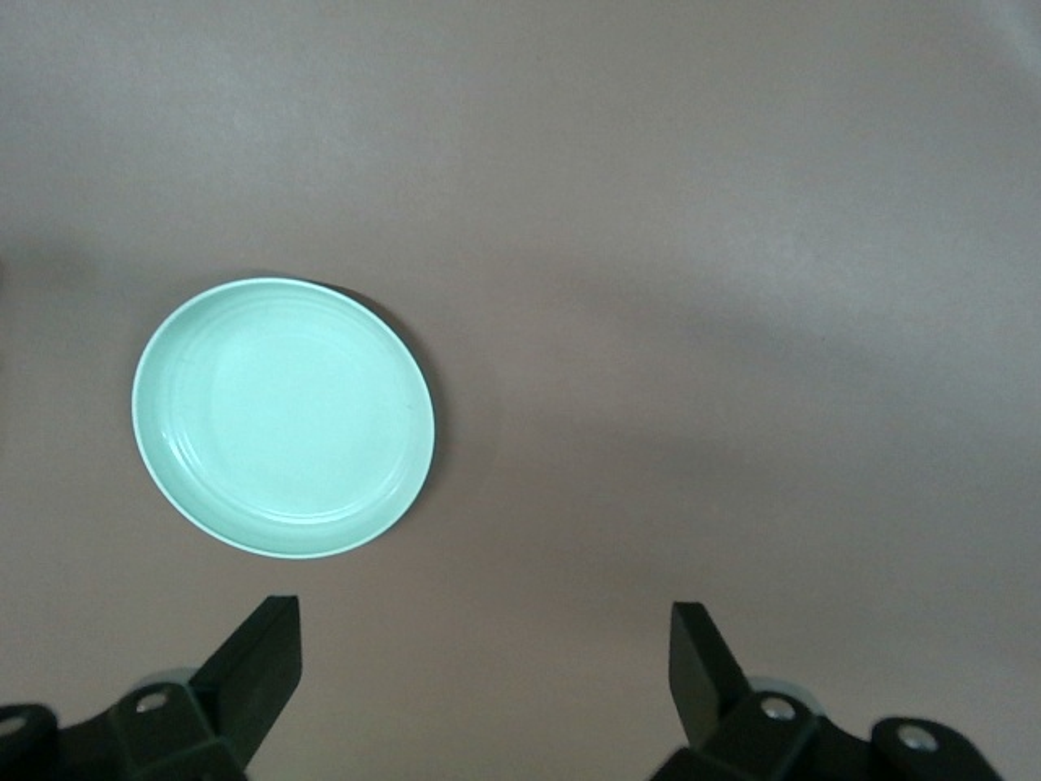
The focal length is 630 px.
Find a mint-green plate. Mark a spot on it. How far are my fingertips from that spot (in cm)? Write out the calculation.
Where the fingertips would meet: at (486, 635), depth ≈ 16.4 cm
Mint-green plate: at (283, 410), depth ≈ 44.1 cm
Ahead = object depth − fingertip depth = 44.1 − 16.4 = 27.7 cm
Right of the fingertips ≈ -15.9 cm
Down from the fingertips ≈ -5.3 cm
Distance = √(ahead² + right² + down²) = √(27.7² + (-15.9)² + (-5.3)²) = 32.4 cm
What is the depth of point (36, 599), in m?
0.477
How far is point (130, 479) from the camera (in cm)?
45.3
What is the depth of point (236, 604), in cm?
48.8
